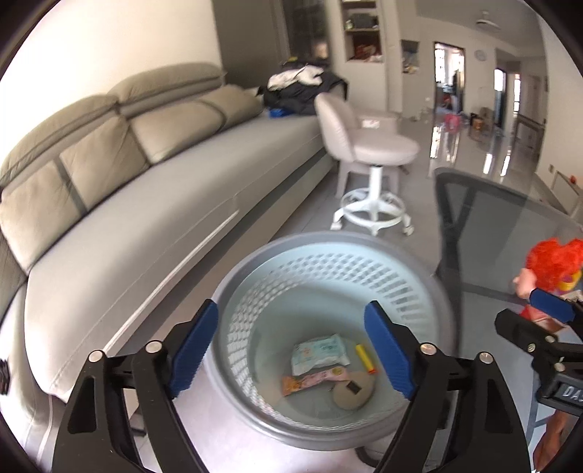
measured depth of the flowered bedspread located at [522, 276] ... Can't see any flowered bedspread.
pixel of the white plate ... No white plate in view.
farther object (the grey perforated bin located at [328, 251] | pixel [305, 96]) ... Pixel [305, 96].
the white swivel stool vs pixel [265, 271] nearer ... Pixel [265, 271].
